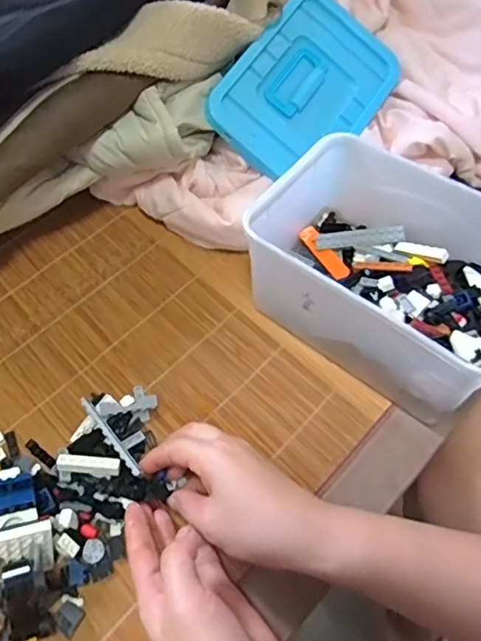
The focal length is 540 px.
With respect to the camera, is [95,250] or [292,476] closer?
[292,476]

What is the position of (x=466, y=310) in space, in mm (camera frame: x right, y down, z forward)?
(175, -10, 440)

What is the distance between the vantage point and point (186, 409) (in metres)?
0.460

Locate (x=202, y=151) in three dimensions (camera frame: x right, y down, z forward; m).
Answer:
(-0.039, -0.173, 0.531)

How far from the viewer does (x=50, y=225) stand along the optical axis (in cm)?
56.0

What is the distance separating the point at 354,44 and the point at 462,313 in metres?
0.332

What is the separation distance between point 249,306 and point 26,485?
242mm

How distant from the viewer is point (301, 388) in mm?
473

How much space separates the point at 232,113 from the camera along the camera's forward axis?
51.7cm

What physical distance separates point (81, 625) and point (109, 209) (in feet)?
1.258

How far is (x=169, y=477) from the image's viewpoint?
42.5 cm

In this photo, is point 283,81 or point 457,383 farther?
point 283,81

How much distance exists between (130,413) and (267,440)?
11.4 centimetres

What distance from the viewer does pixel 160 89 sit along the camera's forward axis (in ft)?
1.648

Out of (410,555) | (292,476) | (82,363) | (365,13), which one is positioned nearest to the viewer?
(410,555)

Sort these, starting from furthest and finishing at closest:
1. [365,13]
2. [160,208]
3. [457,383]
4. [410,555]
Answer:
[365,13]
[160,208]
[457,383]
[410,555]

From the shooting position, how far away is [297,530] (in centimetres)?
34.5

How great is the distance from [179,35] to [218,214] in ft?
0.559

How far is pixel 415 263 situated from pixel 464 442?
0.149 m

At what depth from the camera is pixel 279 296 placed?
18.33 inches

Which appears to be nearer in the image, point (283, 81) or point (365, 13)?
point (283, 81)

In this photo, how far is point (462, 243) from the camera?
0.472m

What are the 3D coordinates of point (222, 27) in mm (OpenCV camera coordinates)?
(-17, -284, 492)
